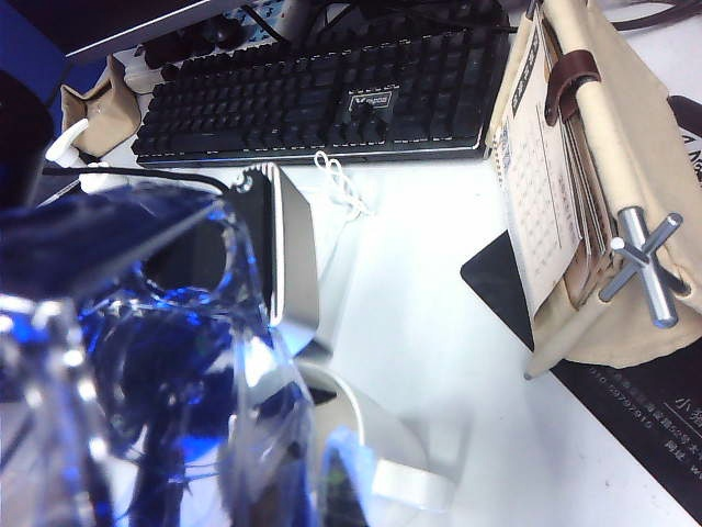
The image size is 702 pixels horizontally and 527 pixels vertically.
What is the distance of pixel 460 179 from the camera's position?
42.1 centimetres

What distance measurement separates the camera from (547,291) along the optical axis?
267 millimetres

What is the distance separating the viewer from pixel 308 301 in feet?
0.58

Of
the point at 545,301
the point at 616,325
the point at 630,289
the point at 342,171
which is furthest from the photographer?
the point at 342,171

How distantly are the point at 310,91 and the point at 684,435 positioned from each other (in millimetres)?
403

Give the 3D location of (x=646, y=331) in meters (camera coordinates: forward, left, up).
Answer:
(0.252, -0.145, -0.035)

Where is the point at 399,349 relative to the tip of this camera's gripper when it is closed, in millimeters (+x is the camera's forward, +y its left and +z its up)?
(278, -41, -29)

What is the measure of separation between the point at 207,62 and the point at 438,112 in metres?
0.33

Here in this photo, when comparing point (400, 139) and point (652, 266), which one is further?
point (400, 139)

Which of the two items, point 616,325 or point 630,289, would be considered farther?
point 616,325

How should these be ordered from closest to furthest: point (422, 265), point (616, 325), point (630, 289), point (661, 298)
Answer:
point (661, 298) < point (630, 289) < point (616, 325) < point (422, 265)

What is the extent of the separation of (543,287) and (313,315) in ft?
0.50

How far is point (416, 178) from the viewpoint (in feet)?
1.45

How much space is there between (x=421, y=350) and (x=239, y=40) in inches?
17.55

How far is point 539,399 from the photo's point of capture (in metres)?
0.32

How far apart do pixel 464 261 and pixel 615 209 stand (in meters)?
0.19

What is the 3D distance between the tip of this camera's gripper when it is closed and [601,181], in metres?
0.17

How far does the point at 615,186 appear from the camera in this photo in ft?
0.66

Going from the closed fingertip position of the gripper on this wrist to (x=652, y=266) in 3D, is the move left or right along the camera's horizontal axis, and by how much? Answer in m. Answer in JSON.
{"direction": "right", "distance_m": 0.115}

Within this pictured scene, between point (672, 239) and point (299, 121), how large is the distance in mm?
353

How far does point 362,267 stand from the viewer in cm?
42.2

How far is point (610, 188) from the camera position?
201 mm

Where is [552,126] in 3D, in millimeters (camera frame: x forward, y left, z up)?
(266, -103, 72)

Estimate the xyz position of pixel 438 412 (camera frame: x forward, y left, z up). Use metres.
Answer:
(0.341, -0.055, -0.102)

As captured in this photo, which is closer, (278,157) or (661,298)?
(661,298)

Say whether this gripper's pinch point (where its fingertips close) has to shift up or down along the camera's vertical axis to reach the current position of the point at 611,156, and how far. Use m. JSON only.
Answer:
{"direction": "up", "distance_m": 0.081}

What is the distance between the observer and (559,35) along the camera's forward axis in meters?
0.25
